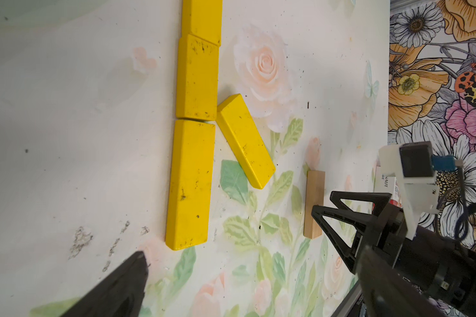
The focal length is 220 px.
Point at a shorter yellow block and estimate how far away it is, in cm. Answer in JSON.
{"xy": [245, 140], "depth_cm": 20.1}
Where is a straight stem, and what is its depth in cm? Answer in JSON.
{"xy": [197, 76], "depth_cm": 16.5}
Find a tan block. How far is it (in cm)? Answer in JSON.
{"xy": [314, 201], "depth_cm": 30.3}
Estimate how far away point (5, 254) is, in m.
0.105
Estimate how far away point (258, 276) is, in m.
0.237
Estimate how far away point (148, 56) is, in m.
0.149
